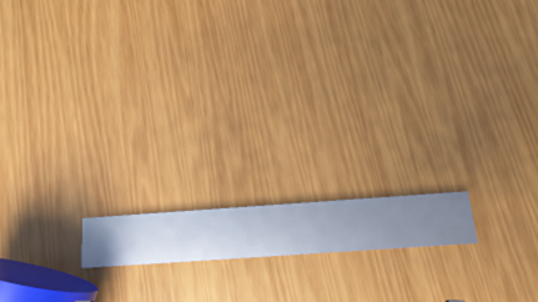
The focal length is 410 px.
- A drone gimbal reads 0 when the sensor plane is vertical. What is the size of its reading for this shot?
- roughly 75 degrees
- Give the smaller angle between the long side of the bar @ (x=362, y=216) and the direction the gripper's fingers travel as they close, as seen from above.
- roughly 3 degrees
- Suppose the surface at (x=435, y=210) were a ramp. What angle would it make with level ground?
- roughly 0 degrees
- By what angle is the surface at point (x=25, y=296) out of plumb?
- roughly 56 degrees
